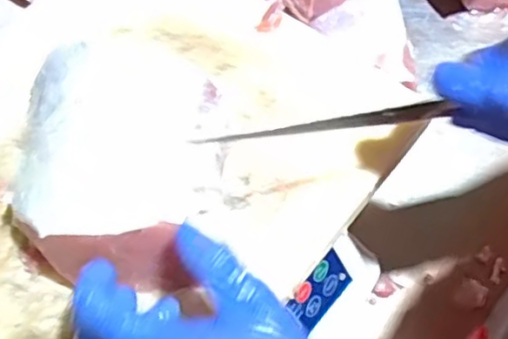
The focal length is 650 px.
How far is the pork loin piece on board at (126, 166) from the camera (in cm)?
41.8
